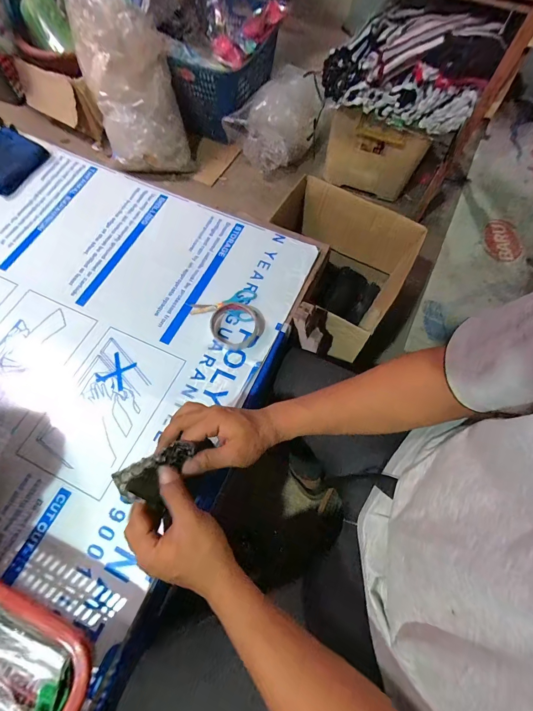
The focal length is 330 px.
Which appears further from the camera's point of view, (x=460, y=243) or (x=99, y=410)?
(x=460, y=243)

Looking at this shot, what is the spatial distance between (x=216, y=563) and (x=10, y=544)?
1.164 ft

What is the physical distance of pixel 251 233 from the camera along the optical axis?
0.66 m

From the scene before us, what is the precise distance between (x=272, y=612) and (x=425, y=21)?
1352 mm

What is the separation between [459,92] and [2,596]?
1.39 m

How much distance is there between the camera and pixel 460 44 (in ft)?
2.81

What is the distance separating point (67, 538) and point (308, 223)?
88.2 cm

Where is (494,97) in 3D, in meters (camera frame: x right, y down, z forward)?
(0.639, -0.724, 0.915)

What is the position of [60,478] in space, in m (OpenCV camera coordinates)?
(-0.308, 0.185, 0.488)

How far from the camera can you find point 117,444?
50.6 cm

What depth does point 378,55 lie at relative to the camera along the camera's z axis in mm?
874

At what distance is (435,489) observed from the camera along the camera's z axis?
0.31 meters

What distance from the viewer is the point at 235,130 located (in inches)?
47.30

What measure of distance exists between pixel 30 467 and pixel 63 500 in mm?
76

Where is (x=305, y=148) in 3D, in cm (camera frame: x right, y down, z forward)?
(15.0, -78.9, 124.1)

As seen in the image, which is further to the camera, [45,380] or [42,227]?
[42,227]

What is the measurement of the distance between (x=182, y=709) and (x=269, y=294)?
1.936 ft

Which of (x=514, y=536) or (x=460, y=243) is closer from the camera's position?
(x=514, y=536)

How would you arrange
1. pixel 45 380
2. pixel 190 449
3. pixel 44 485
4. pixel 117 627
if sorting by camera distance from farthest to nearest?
pixel 45 380, pixel 44 485, pixel 117 627, pixel 190 449

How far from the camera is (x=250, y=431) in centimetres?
36.1

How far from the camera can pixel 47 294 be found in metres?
0.61

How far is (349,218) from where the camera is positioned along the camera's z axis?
0.86 meters

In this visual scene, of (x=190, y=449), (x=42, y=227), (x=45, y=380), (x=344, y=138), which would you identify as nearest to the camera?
(x=190, y=449)
